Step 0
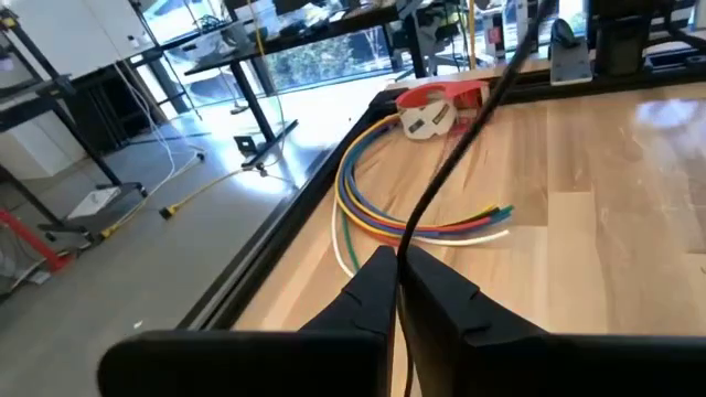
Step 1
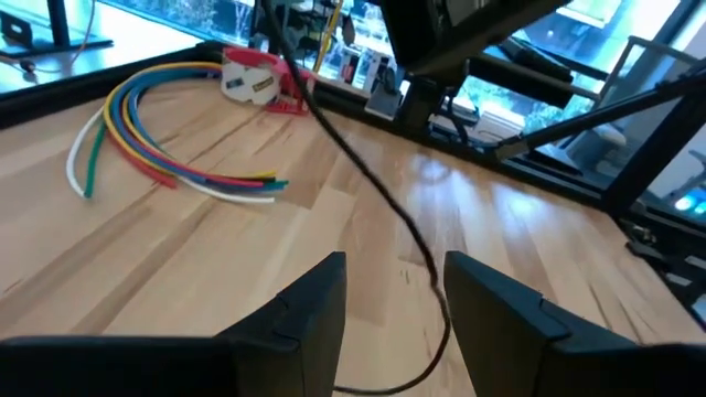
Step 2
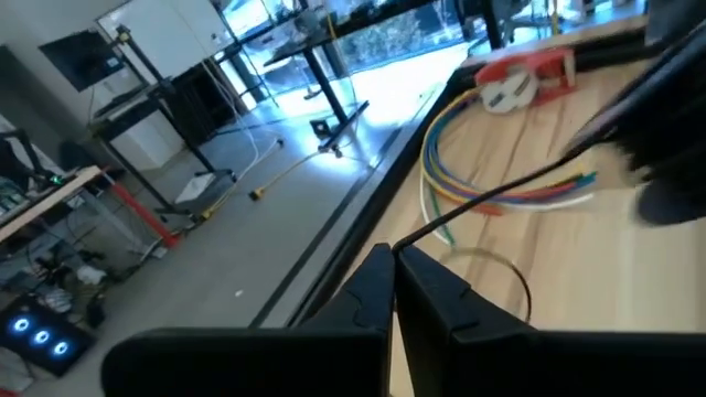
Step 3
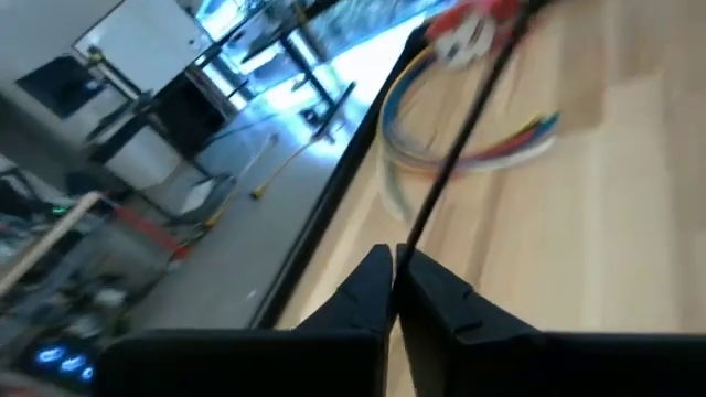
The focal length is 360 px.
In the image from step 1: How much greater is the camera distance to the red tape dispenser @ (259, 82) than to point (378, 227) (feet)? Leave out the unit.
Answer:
0.4
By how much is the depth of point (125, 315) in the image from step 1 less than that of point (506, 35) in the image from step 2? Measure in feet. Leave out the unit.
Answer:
7.3
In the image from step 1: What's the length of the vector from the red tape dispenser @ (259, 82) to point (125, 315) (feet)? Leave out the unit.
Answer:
1.2
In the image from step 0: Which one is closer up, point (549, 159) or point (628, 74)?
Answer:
point (549, 159)
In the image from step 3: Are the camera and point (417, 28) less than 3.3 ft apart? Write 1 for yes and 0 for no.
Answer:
1
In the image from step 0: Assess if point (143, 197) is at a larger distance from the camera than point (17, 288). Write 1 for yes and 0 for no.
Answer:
1
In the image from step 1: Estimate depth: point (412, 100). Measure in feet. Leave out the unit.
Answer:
1.9
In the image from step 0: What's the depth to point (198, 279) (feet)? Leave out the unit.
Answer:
6.0
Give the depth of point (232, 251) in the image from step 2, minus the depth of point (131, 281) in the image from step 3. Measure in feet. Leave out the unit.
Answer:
-2.2
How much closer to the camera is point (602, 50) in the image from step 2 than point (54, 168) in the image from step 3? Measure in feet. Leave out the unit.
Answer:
8.1
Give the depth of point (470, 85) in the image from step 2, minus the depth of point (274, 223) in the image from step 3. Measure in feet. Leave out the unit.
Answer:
-5.5
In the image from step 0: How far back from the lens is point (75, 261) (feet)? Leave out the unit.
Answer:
7.9
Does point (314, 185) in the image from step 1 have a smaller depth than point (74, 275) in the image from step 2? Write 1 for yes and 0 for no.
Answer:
1
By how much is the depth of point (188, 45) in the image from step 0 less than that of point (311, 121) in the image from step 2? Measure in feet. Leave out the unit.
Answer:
3.1
